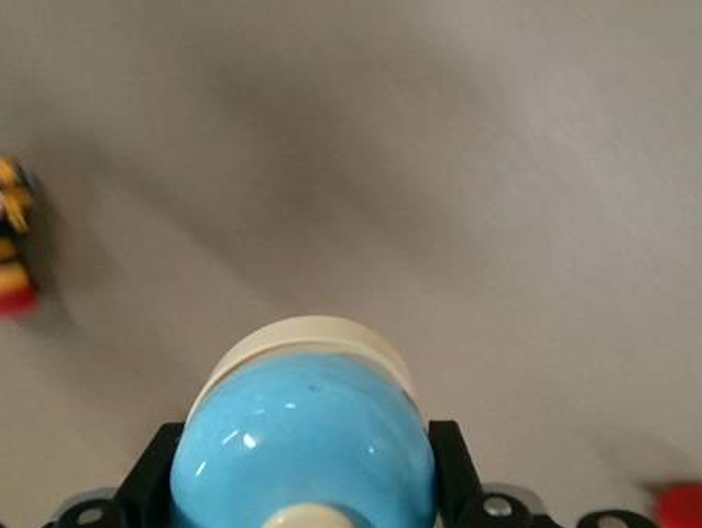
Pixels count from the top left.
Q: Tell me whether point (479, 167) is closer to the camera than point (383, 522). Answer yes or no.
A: No.
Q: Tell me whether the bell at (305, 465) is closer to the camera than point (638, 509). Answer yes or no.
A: Yes.
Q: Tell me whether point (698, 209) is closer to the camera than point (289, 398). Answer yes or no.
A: No.
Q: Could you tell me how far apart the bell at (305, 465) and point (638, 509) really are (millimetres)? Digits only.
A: 261
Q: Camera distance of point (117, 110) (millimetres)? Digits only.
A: 291
